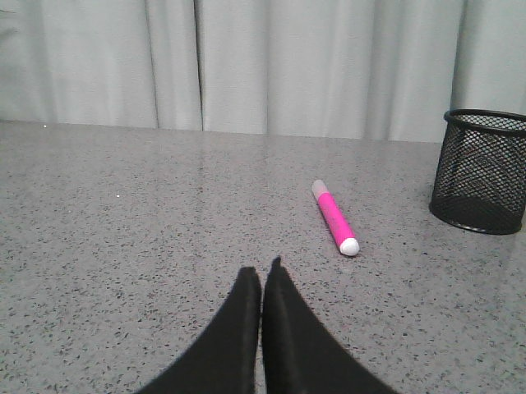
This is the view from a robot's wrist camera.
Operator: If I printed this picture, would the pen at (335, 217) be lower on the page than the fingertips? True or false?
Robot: False.
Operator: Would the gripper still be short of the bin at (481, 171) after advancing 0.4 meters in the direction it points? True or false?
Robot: False.
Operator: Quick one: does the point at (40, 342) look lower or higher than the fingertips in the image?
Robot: Lower.
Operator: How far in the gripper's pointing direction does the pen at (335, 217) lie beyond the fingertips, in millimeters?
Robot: 219
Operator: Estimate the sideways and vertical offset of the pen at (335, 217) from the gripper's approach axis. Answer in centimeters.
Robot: right: 6.6 and down: 8.1
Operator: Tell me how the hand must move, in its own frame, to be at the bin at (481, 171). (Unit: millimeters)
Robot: right: 192, down: 45 and forward: 235
